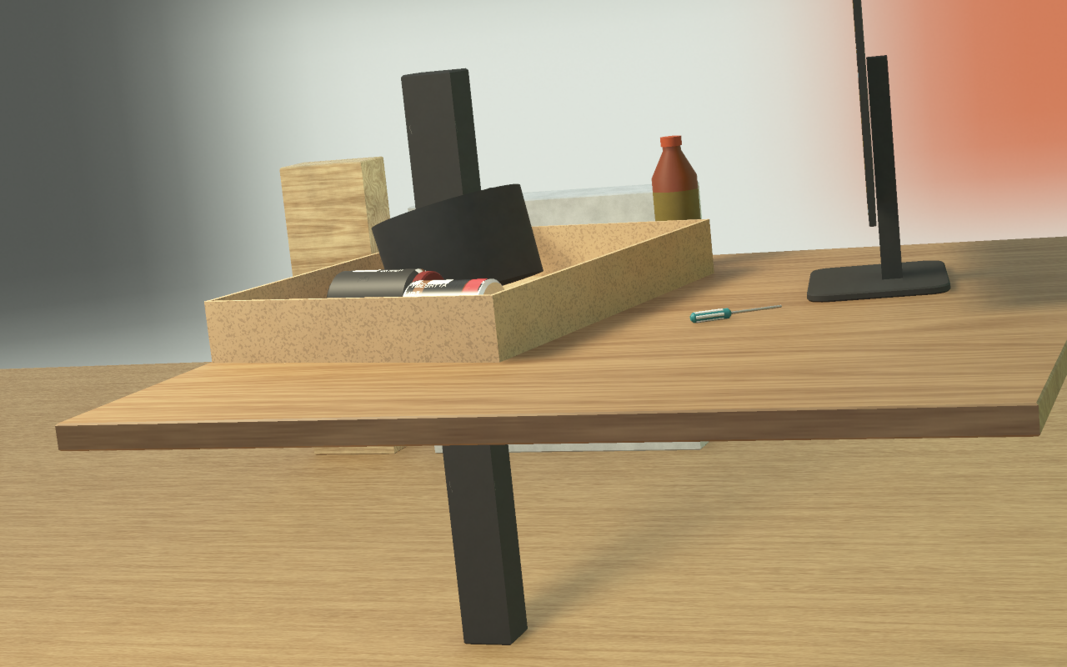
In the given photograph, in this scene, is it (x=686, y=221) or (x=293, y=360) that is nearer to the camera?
(x=293, y=360)

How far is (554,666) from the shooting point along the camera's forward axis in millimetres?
3785

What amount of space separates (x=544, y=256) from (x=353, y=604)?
1838 millimetres

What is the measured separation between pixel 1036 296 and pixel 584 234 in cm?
73.1

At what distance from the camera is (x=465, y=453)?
389.0 centimetres

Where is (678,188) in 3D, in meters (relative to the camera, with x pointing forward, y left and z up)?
(2.633, -0.202, 0.202)

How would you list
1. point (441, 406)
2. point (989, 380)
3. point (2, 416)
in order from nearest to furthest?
point (989, 380), point (441, 406), point (2, 416)

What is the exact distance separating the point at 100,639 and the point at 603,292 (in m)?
2.361

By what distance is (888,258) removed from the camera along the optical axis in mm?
2316

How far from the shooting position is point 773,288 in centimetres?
241.0

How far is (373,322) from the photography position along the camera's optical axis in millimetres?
2151

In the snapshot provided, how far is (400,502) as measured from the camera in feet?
17.190

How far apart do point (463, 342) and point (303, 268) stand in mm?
3795

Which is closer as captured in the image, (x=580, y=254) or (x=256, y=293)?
(x=256, y=293)

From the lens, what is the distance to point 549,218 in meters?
5.514

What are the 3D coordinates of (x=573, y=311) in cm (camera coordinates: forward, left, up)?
(223.3, -4.7, 2.6)

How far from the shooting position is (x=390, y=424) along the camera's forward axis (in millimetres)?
1847
